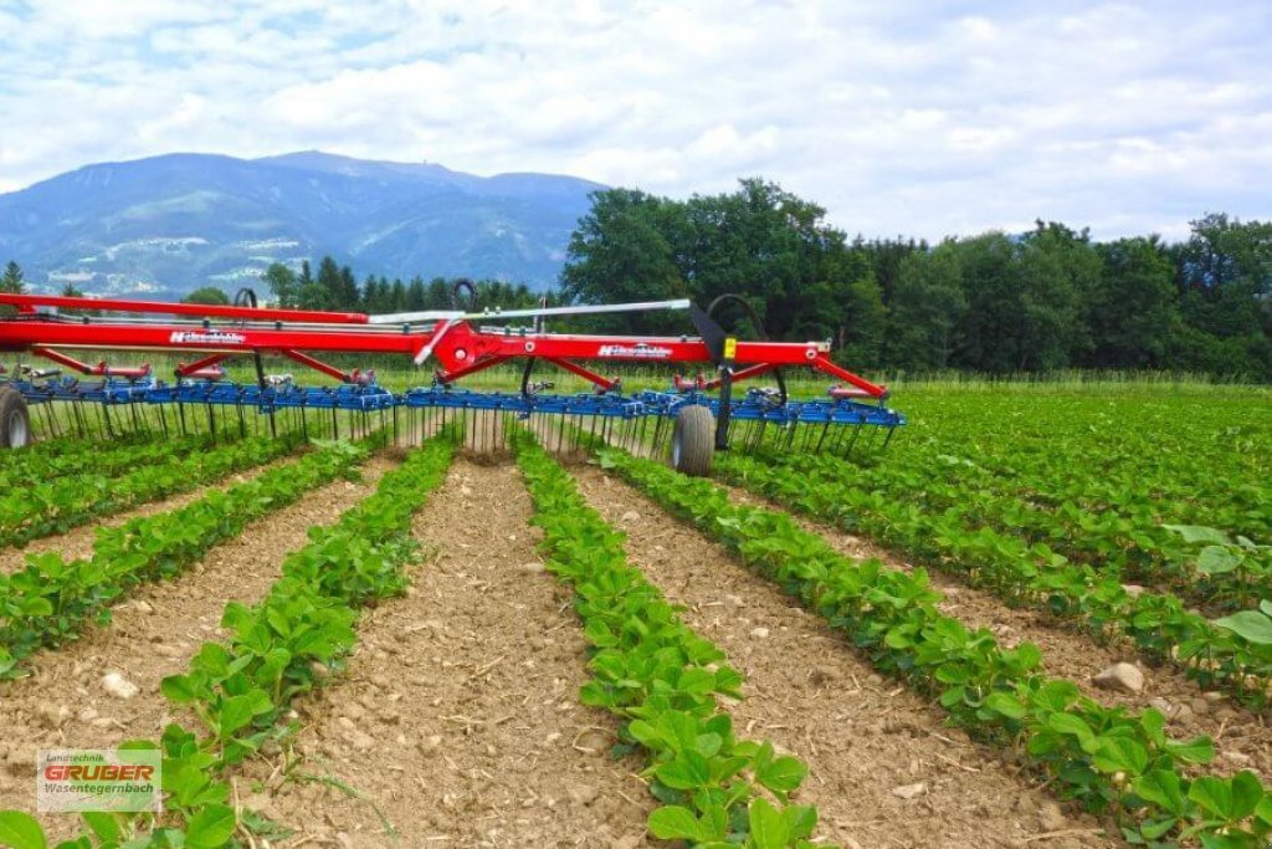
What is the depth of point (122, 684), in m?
3.32
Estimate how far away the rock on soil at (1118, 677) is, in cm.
365.6
